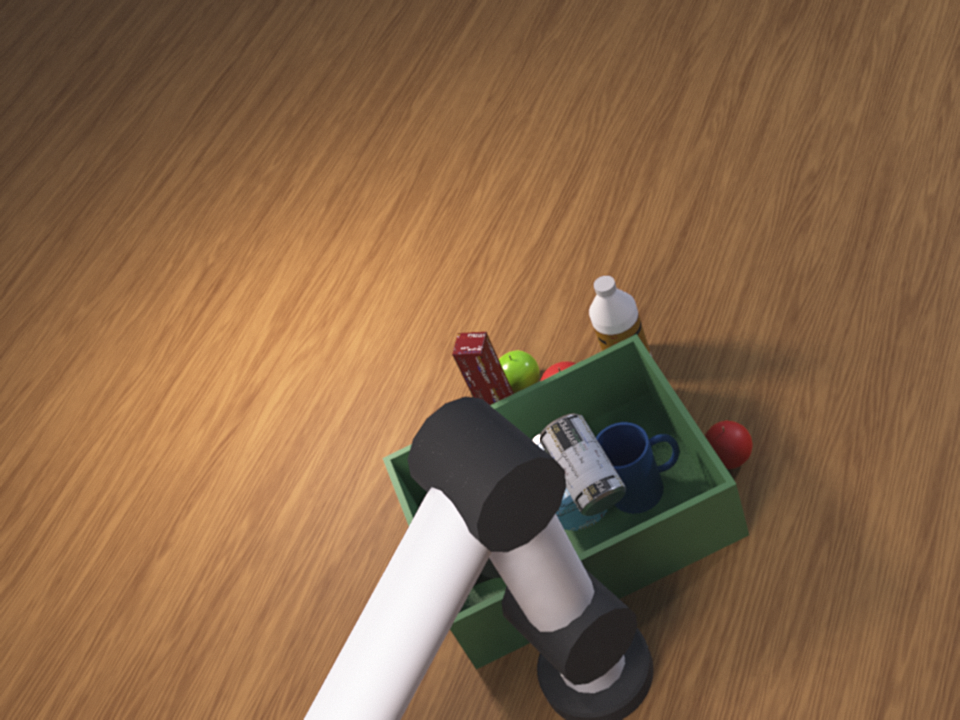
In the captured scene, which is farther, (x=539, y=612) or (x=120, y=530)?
(x=120, y=530)

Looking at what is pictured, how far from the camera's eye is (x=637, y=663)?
149.6cm

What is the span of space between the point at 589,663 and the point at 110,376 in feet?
3.866

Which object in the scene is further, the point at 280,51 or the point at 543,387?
the point at 280,51

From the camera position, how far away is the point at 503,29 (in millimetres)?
2553

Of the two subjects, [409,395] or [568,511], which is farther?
[409,395]

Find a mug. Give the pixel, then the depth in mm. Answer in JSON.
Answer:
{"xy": [639, 472], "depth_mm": 1613}

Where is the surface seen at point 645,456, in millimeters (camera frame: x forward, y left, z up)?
(1605, -218, -127)

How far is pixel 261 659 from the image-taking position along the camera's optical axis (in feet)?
5.609

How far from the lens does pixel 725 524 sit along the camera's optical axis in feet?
5.150

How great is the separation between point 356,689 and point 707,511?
0.563 m

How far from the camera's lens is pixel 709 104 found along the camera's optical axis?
219.6 cm

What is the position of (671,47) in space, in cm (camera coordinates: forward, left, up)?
(233.9, -36.7, 59.9)

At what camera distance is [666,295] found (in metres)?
1.926

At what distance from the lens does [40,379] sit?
7.419 feet

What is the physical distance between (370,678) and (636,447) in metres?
0.632

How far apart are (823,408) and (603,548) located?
1.339ft

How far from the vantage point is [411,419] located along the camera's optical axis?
1.918 m
